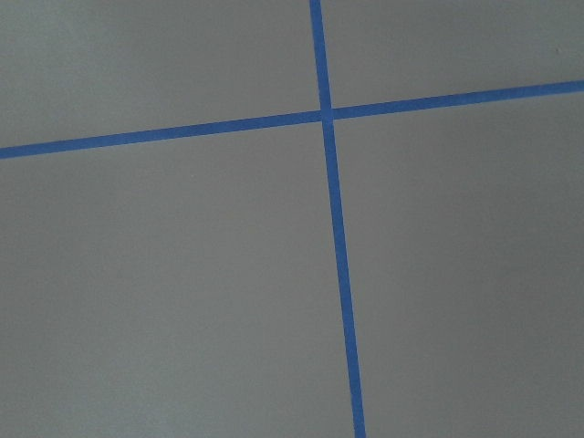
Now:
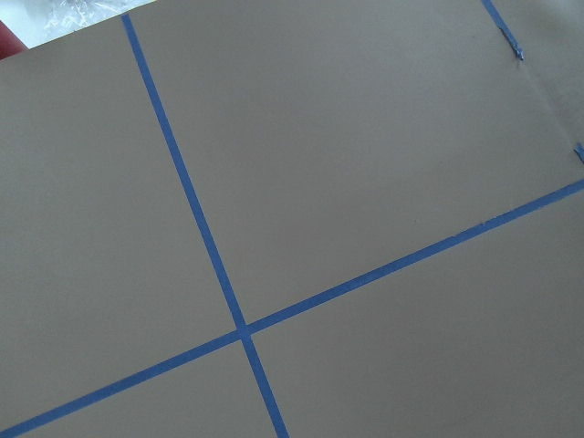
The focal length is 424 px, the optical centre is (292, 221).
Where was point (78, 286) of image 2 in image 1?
[159, 16]
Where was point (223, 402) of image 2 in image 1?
[284, 181]
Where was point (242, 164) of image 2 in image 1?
out of view
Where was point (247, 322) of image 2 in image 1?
[332, 109]
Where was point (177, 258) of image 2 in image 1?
[274, 16]
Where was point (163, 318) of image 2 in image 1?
[244, 78]
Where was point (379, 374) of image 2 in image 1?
[453, 202]
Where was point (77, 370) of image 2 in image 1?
[143, 105]
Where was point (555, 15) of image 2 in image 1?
out of view
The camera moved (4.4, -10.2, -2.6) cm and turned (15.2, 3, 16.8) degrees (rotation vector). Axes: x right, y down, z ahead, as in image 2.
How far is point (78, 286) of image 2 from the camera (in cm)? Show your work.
In image 1: (159, 16)
Lens distortion: small
With the camera's turn undone = (159, 16) rotated by (-15.2, -3, -16.8) degrees = (110, 184)
Disparity in y = 184 - 286 = -102 px
Pixels from centre = 184 - 221 = -37 px
Depth = (focal length * move down - pixels from centre * move ahead) / disparity = (424 * (-10.2) - (-37) * (-2.6)) / (-102) = (-4324.8 - 96.2) / (-102) = -4421 / (-102) = 43.3 cm
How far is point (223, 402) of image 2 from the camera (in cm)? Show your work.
In image 1: (284, 181)
Lens distortion: small
With the camera's turn undone = (284, 181) rotated by (-15.2, -3, -16.8) degrees = (267, 300)
Disparity in y = 300 - 402 = -102 px
Pixels from centre = 300 - 221 = 79 px
Depth = (focal length * move down - pixels from centre * move ahead) / disparity = (424 * (-10.2) - 79 * (-2.6)) / (-102) = (-4324.8 - (-205.4)) / (-102) = -4119.4 / (-102) = 40.4 cm
